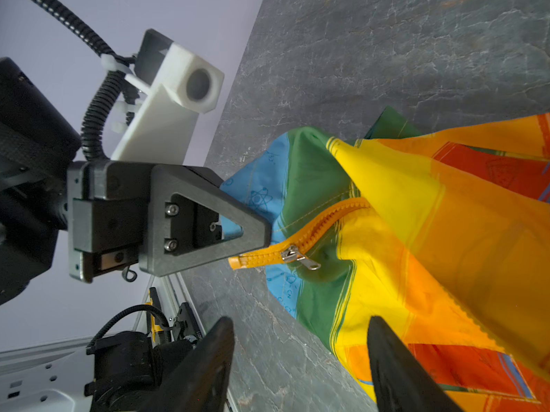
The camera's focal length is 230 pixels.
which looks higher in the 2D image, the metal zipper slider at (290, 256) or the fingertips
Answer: the metal zipper slider at (290, 256)
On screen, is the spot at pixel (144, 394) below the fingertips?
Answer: yes
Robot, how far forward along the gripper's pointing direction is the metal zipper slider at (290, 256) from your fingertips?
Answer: ~52 mm
